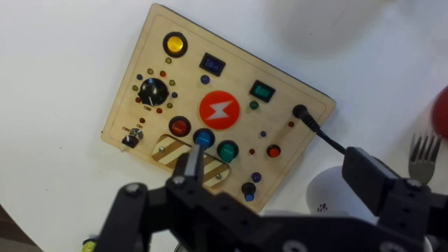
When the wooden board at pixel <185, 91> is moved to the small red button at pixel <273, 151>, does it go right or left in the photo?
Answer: right
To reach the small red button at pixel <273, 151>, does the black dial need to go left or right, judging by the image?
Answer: right
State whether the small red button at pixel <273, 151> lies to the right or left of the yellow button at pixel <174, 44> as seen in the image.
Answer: right
